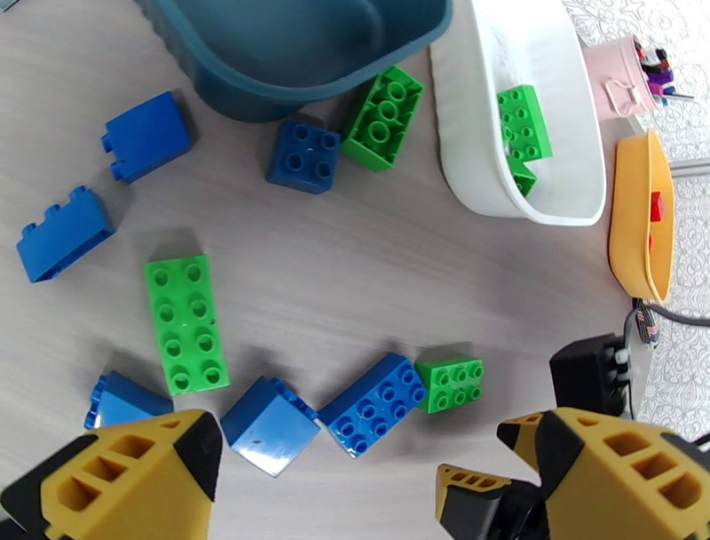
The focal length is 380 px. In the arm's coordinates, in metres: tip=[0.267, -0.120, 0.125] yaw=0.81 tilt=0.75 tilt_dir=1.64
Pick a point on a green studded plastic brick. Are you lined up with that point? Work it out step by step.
Green studded plastic brick: at (178, 281)
Going straight down, the gripper lands at: (251, 361)
Gap right in the picture ≈ -0.040 m
Gap up in the picture ≈ 0.042 m
Picture right, in the arm's axes = (cos(yaw), sin(yaw)) = (cos(0.81), sin(0.81)) = (0.689, 0.724)
Picture up, in the arm's axes = (-sin(yaw), cos(yaw)) = (-0.724, 0.689)
Move = gap right · picture right + gap up · picture up = -0.040 · (0.689, 0.724) + 0.042 · (-0.724, 0.689) = (-0.058, 0.000) m
Goal = tip + move = (0.267, -0.120) + (-0.058, 0.000) = (0.209, -0.120) m
Distance to move = √((-0.058)² + 0.000²) = 0.058 m
Lined up (within 0.02 m)? 0.058 ≥ 0.02, so no
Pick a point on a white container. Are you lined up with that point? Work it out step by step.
White container: at (499, 45)
Going straight down, the gripper lands at: (251, 361)
Gap right in the picture ≈ 0.215 m
Gap up in the picture ≈ 0.271 m
Picture right, in the arm's axes = (cos(yaw), sin(yaw)) = (cos(0.81), sin(0.81)) = (0.689, 0.724)
Picture up, in the arm's axes = (-sin(yaw), cos(yaw)) = (-0.724, 0.689)
Move = gap right · picture right + gap up · picture up = 0.215 · (0.689, 0.724) + 0.271 · (-0.724, 0.689) = (-0.048, 0.342) m
Goal = tip + move = (0.267, -0.120) + (-0.048, 0.342) = (0.219, 0.222) m
Distance to move = √((-0.048)² + 0.342²) = 0.345 m
Lined up (within 0.02 m)? 0.345 ≥ 0.02, so no
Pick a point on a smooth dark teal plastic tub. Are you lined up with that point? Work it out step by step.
Smooth dark teal plastic tub: at (260, 59)
Going straight down, the gripper lands at: (251, 361)
Gap right in the picture ≈ -0.006 m (as if seen from straight overhead; perspective puts the point's pixel right of the landing spot)
Gap up in the picture ≈ 0.171 m
Picture right, in the arm's axes = (cos(yaw), sin(yaw)) = (cos(0.81), sin(0.81)) = (0.689, 0.724)
Picture up, in the arm's axes = (-sin(yaw), cos(yaw)) = (-0.724, 0.689)
Move = gap right · picture right + gap up · picture up = -0.006 · (0.689, 0.724) + 0.171 · (-0.724, 0.689) = (-0.128, 0.113) m
Goal = tip + move = (0.267, -0.120) + (-0.128, 0.113) = (0.139, -0.007) m
Distance to move = √((-0.128)² + 0.113²) = 0.171 m
Lined up (within 0.02 m)? 0.171 ≥ 0.02, so no
